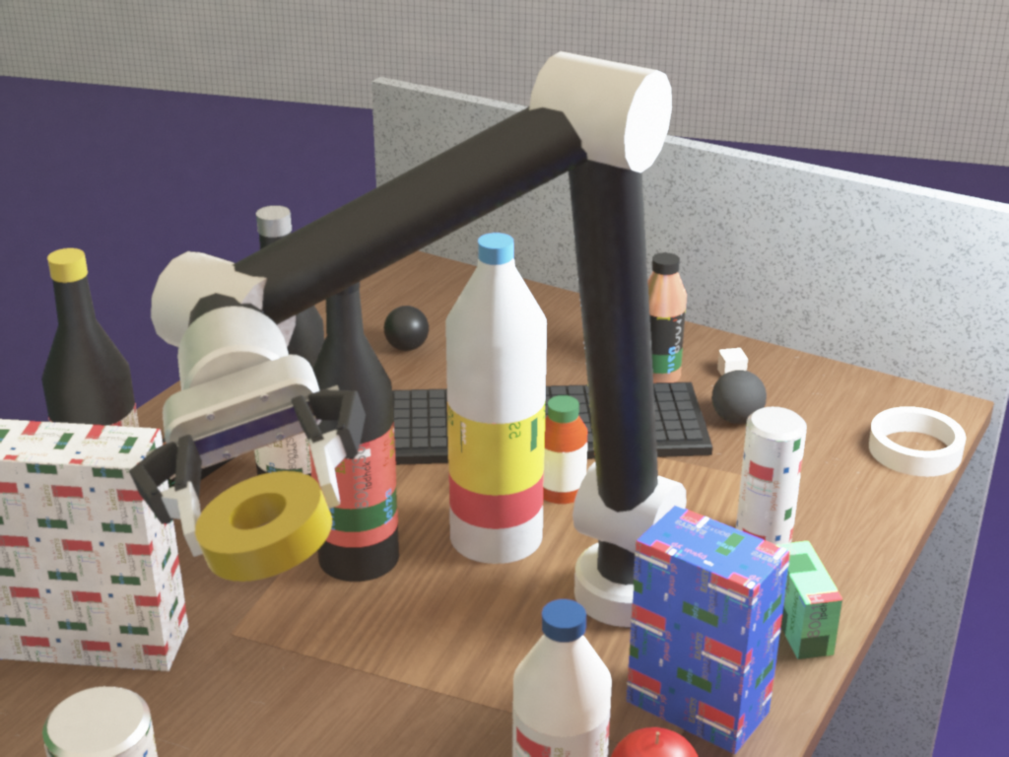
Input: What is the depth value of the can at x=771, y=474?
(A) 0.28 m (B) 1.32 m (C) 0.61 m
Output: (B) 1.32 m
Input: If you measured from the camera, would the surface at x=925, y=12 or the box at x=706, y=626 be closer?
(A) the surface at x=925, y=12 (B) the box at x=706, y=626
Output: (B) the box at x=706, y=626
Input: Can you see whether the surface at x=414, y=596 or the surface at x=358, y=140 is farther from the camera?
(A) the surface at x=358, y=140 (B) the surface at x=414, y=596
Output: (A) the surface at x=358, y=140
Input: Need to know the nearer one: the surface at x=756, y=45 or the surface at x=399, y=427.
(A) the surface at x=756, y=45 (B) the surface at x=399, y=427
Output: (B) the surface at x=399, y=427
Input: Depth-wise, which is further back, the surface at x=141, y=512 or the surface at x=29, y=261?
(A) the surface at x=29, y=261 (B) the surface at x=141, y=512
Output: (A) the surface at x=29, y=261
